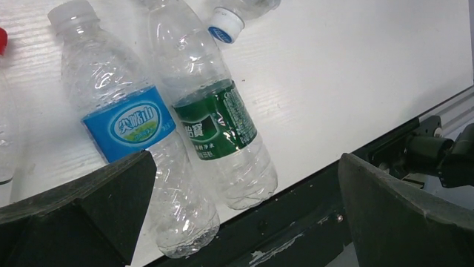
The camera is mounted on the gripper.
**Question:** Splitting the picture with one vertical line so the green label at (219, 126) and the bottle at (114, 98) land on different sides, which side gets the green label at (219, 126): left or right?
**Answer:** right

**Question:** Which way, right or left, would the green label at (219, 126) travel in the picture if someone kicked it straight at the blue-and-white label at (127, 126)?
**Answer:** left

